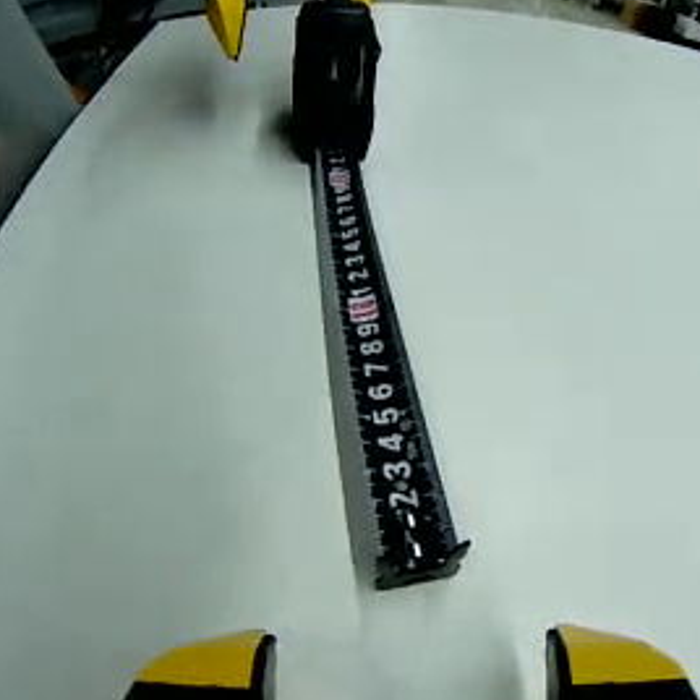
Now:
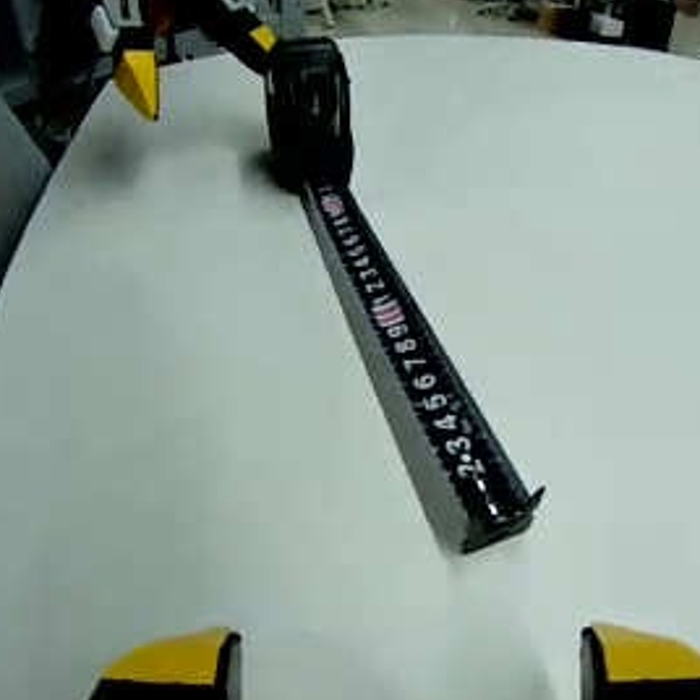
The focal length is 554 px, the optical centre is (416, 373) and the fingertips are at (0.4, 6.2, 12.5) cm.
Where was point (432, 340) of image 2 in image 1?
[399, 346]
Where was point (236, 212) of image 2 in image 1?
[245, 176]
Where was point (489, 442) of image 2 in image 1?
[432, 472]
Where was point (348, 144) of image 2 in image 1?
[368, 116]
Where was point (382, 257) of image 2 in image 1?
[372, 244]
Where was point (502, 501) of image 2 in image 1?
[429, 541]
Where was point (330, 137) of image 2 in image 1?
[350, 105]
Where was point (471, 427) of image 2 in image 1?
[415, 453]
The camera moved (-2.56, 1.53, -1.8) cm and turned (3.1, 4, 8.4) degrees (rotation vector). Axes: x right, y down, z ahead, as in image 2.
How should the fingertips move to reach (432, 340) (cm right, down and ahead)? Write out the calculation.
Same point in image 1: (399, 346)
Lens distortion: small
Corrected for the turn = (399, 346) rotated by (-3.1, -4, -8.4) degrees = (359, 381)
Disparity in x = 359 - 432 = -73 px
Pixels from centre = 359 - 416 = -57 px
Depth = (focal length * move right - pixels from centre * move ahead) / disparity = (554 * (-2.56) - (-57) * (-1.8)) / (-73) = (-1418.24 - 102.6) / (-73) = -1520.84 / (-73) = 20.8 cm
Right of the camera = (x - centre x) * depth / focal length = (432 - 416) * 20.8 / 554 = 0.6 cm
Down from the camera = (y - centre y) * depth / focal length = (340 - 373) * 20.8 / 554 = -1.2 cm
Offset = (right, down, depth) - fingertips = (0.6, -1.2, 20.8) - (0.4, 6.2, 12.5) = (0.2, -7.4, 8.3) cm
Would the fingertips close on that exact spot? no
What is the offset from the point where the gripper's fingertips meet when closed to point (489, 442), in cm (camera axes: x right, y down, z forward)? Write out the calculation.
Same point in image 1: (432, 472)
Lens distortion: small
Corrected for the turn = (432, 472) rotated by (-3.1, -4, -8.4) degrees = (410, 503)
Disparity in x = 410 - 489 = -79 px
Pixels from centre = 410 - 416 = -6 px
Depth = (focal length * move right - pixels from centre * move ahead) / disparity = (554 * (-2.56) - (-6) * (-1.8)) / (-79) = (-1418.24 - 10.8) / (-79) = -1429.04 / (-79) = 18.1 cm
Right of the camera = (x - centre x) * depth / focal length = (489 - 416) * 18.1 / 554 = 2.4 cm
Down from the camera = (y - centre y) * depth / focal length = (442 - 373) * 18.1 / 554 = 2.3 cm
Offset = (right, down, depth) - fingertips = (2.4, 2.3, 18.1) - (0.4, 6.2, 12.5) = (2.0, -3.9, 5.6) cm
Would the fingertips close on that exact spot? no
